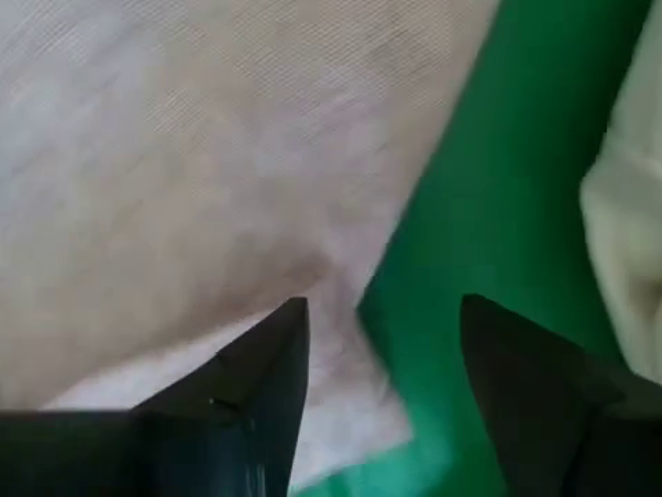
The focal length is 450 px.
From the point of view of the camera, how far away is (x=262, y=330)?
8.4 cm

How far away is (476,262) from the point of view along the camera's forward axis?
5.98 inches

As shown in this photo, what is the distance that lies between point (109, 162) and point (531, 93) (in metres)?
0.13

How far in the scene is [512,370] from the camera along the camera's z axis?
7.9 centimetres

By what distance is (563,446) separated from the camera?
0.06m

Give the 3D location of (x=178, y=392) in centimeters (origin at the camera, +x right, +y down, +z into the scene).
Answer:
(-2.1, 2.0, 6.3)

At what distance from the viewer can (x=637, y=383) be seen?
0.209 ft

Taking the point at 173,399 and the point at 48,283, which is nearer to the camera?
the point at 173,399

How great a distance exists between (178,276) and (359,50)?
0.293ft

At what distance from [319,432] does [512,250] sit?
0.307 feet

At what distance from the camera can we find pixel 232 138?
0.441 ft

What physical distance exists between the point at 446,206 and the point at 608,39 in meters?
0.07

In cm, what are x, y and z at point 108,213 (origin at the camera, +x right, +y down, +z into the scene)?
(-6.8, -1.1, 13.8)

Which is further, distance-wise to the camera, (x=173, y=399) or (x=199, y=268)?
(x=199, y=268)

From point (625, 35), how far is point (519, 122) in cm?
4.1

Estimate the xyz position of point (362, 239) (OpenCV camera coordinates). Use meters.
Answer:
(0.010, -0.003, 0.147)

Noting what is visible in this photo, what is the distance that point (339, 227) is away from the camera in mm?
145

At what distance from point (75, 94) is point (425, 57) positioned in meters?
0.10

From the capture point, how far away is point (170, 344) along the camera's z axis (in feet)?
0.50

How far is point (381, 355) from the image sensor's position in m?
0.16

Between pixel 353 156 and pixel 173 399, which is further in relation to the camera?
pixel 353 156
